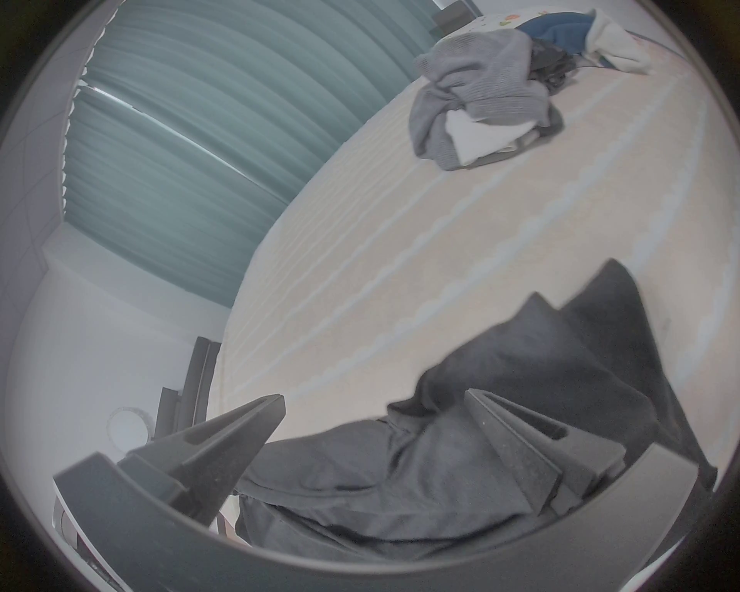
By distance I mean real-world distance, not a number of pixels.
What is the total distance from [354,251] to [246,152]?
4.601 feet

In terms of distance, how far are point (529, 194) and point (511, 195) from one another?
1.7 centimetres

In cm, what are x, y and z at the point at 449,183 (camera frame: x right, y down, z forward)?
(10.0, -14.2, 22.0)

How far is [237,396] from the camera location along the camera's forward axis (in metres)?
0.445

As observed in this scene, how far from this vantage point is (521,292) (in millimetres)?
125

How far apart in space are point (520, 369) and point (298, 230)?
68.2 centimetres

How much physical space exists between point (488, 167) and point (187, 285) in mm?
2621

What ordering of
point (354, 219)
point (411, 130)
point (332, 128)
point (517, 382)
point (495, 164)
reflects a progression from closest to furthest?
point (517, 382), point (495, 164), point (411, 130), point (354, 219), point (332, 128)

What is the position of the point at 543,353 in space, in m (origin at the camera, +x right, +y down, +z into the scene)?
(0.109, 0.035, 0.098)

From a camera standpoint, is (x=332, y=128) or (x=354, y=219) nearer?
(x=354, y=219)

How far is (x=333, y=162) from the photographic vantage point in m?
0.804

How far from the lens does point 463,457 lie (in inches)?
4.10

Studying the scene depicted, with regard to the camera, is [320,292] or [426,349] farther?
[320,292]

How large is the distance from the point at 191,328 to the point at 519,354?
2.594m

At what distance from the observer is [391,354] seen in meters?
0.184

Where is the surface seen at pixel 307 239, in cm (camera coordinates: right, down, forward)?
(-17.2, -15.8, 52.3)

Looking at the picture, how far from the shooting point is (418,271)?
0.201 meters

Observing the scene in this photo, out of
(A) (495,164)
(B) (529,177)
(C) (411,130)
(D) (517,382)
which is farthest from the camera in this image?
(C) (411,130)

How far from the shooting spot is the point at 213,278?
175.8cm

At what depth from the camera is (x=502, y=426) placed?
0.185 ft

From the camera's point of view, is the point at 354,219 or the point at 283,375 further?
the point at 354,219

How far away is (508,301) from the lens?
129 millimetres

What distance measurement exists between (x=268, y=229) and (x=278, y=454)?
5.513 feet
